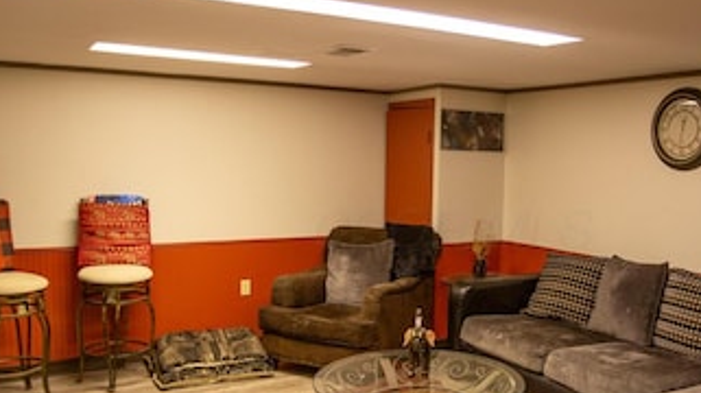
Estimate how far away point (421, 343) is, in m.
3.504
